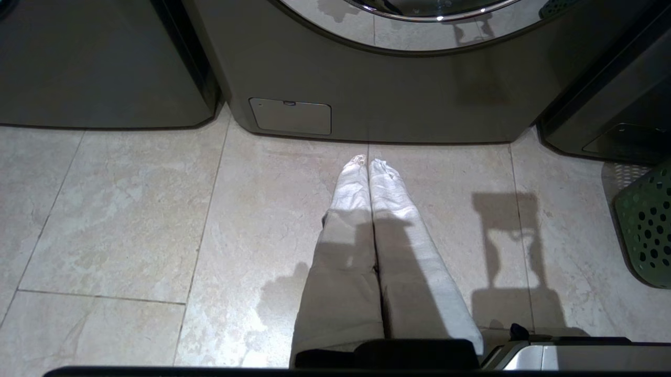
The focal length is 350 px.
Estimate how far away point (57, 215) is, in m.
0.727
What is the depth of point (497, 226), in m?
0.717
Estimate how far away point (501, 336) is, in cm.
63.4
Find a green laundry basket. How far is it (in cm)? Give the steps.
Position in the image: (644, 199)
Opposite edges: (642, 176), (642, 279)
Apparent size = 279 - 176 = 103 px
Real size ≈ 19.5 cm
Distance = focal length × real size / apparent size = 350 × 19.5 / 103 = 66.3 cm
